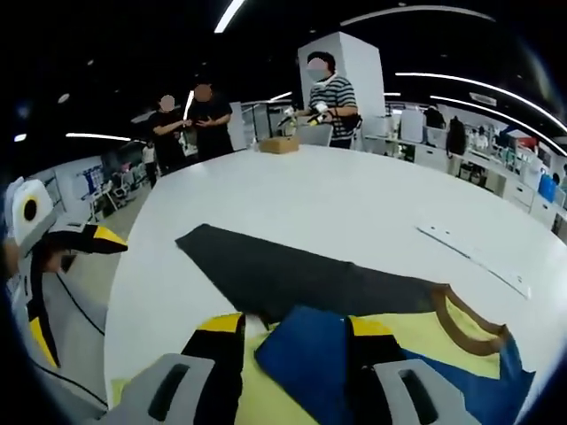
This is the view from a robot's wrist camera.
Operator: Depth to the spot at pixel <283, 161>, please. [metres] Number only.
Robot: 0.871
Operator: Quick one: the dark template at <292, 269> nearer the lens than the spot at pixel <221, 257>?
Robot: yes
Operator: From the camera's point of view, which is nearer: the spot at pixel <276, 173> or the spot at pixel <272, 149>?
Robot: spot at pixel <276, 173>
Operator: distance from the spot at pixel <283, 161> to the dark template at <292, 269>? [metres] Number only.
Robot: 0.724
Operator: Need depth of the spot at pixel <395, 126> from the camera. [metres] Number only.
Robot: 1.977
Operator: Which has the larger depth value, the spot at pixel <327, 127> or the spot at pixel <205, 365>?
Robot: spot at pixel <327, 127>
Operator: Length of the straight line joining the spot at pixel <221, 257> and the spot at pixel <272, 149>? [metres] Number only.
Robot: 1.017
